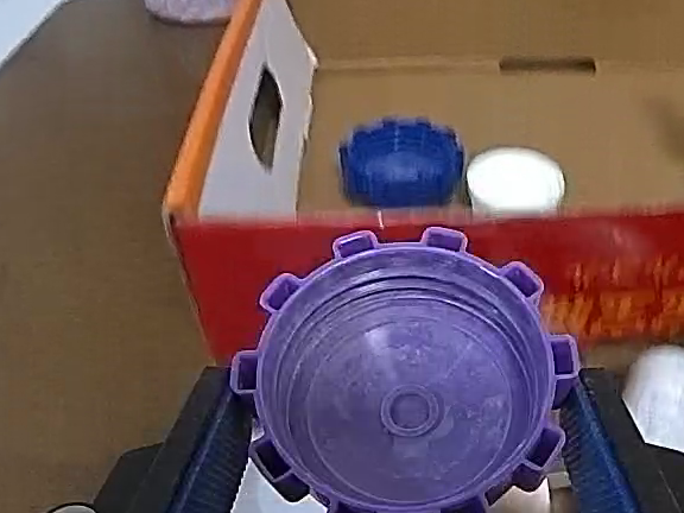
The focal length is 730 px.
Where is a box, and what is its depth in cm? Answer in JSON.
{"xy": [601, 63], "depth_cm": 42.5}
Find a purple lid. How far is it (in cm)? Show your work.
Pixel: (404, 380)
Endpoints: (270, 315), (551, 458)
Span in the image = √((551 − 270)² + (458 − 315)²) = 315 px
True span ≈ 5.0 cm
Distance from the camera = focal length × true span ÷ span in the image = 730 × 5.0 ÷ 315 = 11.6 cm
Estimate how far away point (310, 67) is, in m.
0.41
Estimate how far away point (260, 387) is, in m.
0.11
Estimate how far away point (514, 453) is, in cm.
10.2
